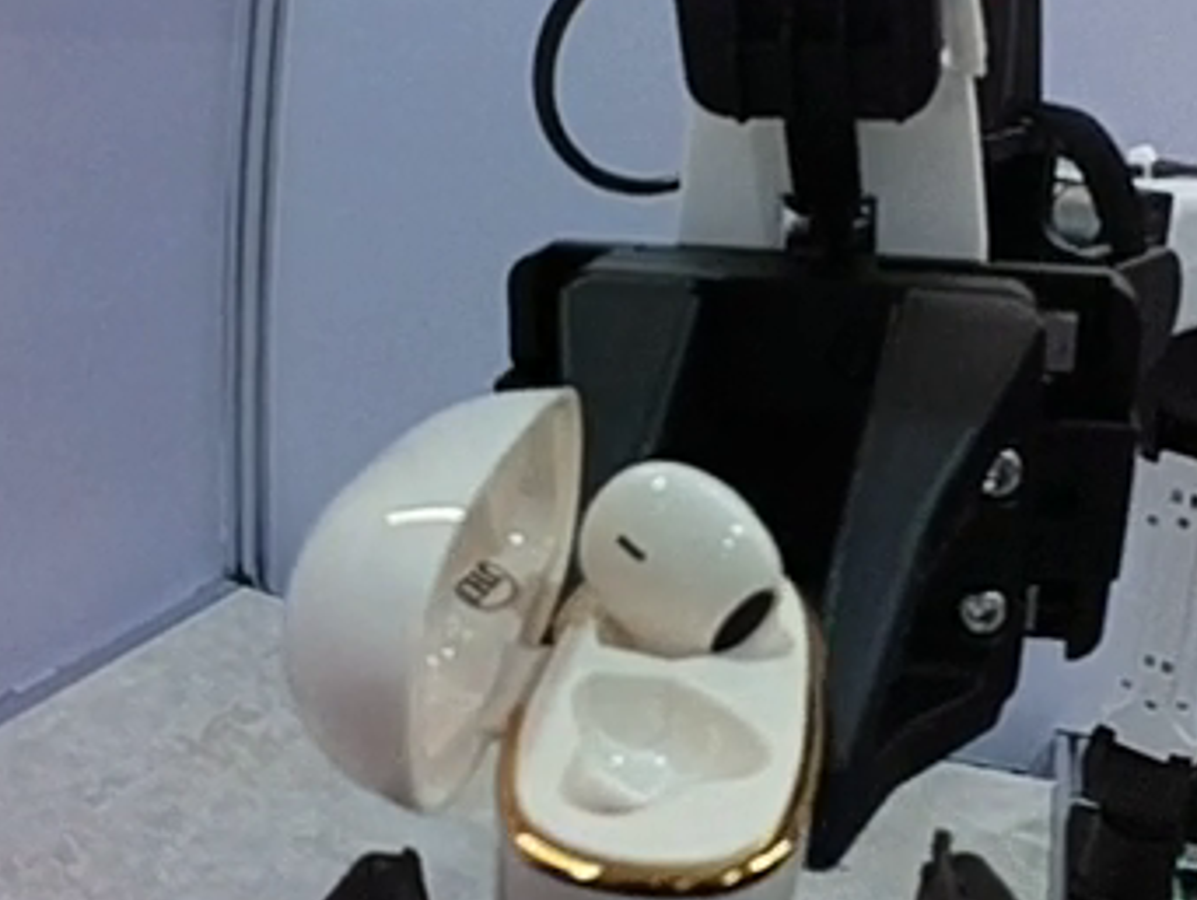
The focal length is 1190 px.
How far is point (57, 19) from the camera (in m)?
0.76
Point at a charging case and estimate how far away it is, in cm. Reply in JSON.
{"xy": [656, 779], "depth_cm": 7.9}
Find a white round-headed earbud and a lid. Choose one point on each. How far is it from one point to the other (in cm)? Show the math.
White round-headed earbud: pixel (680, 562), depth ≈ 9.6 cm
Lid: pixel (432, 576), depth ≈ 8.2 cm
Difference in the image plane ≈ 1.8 cm
Depth difference = 9.6 − 8.2 = 1.4 cm
Total distance = √(difference in the image plane² + depth difference²) = √(1.8² + 1.4²) = 2.3 cm
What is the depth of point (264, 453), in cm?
104.7
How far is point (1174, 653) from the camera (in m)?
0.56
